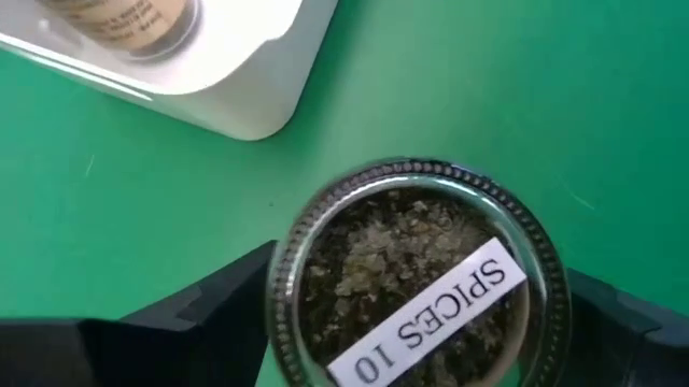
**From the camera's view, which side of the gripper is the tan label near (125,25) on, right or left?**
left

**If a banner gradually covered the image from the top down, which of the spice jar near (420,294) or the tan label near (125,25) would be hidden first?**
the tan label

